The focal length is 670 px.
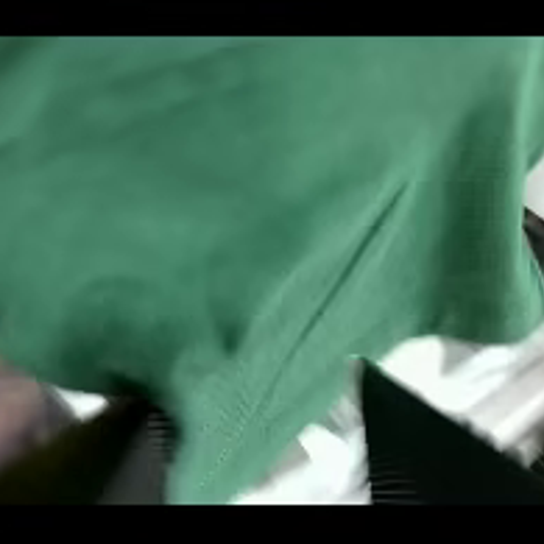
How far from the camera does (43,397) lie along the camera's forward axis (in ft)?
0.621

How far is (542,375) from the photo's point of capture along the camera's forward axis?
53.9 cm

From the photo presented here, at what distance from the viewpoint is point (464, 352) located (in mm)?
392

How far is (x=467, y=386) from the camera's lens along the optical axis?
44.0cm

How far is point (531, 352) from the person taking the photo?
479 millimetres

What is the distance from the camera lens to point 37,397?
0.617ft

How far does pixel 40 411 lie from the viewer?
19.3 cm

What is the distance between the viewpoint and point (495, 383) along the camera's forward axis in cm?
47.5
